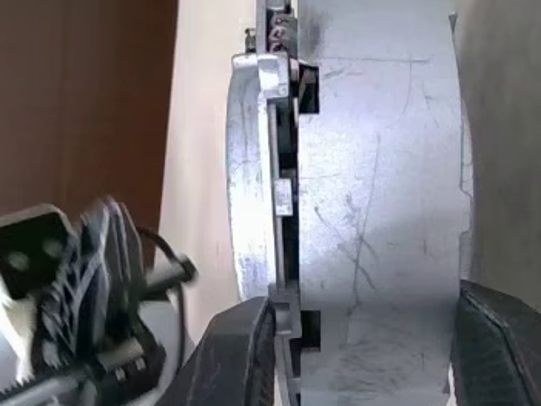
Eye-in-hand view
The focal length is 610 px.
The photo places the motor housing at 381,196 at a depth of 3.6 inches.
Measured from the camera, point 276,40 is 4.1 inches away.
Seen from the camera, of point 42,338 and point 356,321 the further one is point 42,338.
